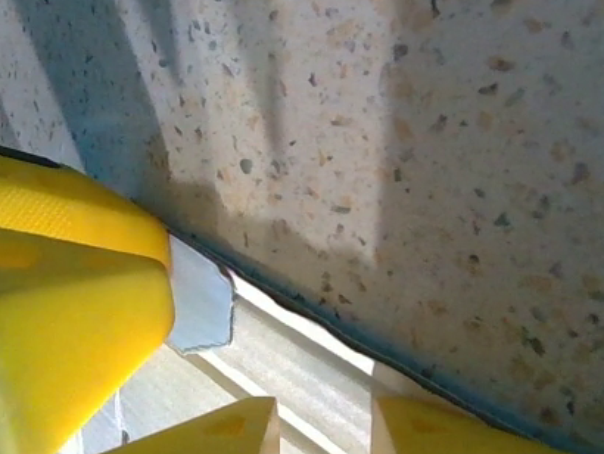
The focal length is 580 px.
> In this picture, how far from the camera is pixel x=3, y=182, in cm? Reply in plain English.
The camera sees pixel x=3, y=182 at a depth of 12.1 cm.
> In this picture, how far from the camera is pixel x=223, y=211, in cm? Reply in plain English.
The camera sees pixel x=223, y=211 at a depth of 11.7 cm.
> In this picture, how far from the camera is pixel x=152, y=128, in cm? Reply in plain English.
The camera sees pixel x=152, y=128 at a depth of 13.0 cm.
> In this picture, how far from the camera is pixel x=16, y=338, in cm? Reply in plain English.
The camera sees pixel x=16, y=338 at a depth of 8.3 cm.
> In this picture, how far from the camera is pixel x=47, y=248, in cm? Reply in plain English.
The camera sees pixel x=47, y=248 at a depth of 9.8 cm.
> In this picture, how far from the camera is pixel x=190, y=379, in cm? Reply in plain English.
The camera sees pixel x=190, y=379 at a depth of 14.2 cm.
